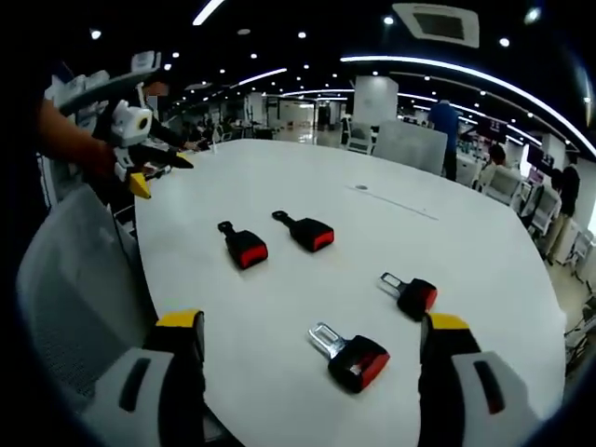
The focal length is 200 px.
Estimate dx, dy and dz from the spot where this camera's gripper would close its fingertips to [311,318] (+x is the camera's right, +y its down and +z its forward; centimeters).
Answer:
(0.3, 4.4, 9.1)

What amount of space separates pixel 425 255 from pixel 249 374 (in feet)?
1.106

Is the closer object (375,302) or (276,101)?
(375,302)

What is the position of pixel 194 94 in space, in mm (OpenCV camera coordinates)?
(-3646, -4403, 4560)

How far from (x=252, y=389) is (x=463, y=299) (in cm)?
31.3

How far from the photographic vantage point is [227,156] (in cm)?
101.9

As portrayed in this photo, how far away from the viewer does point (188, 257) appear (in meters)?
0.296

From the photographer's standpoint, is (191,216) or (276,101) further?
(276,101)

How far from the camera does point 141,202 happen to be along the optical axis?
50.1cm

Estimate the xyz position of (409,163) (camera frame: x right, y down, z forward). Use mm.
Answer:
(603, -378, 983)

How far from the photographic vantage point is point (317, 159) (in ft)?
2.983

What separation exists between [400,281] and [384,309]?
0.051m

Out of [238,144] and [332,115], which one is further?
[332,115]

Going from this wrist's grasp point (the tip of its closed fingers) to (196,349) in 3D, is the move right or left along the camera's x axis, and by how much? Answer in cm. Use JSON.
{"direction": "left", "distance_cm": 5.2}

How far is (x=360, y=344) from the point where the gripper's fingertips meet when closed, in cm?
7.9

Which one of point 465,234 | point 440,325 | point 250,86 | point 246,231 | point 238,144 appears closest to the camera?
point 440,325

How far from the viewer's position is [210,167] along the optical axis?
0.819 metres

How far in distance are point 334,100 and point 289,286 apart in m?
6.897

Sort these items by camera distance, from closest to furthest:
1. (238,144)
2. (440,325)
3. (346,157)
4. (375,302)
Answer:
(440,325) < (375,302) < (346,157) < (238,144)

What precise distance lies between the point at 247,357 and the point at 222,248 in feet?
0.665

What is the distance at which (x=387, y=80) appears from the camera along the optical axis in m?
3.958

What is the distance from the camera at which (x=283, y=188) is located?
0.566 meters

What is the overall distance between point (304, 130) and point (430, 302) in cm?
657.1

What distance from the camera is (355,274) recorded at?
281 millimetres

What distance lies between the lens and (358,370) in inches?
5.35

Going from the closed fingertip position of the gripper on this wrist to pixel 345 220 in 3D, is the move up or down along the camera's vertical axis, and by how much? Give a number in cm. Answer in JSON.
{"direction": "up", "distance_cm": 8.0}

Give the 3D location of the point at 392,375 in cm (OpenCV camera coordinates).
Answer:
(9.1, 15.3, 14.6)
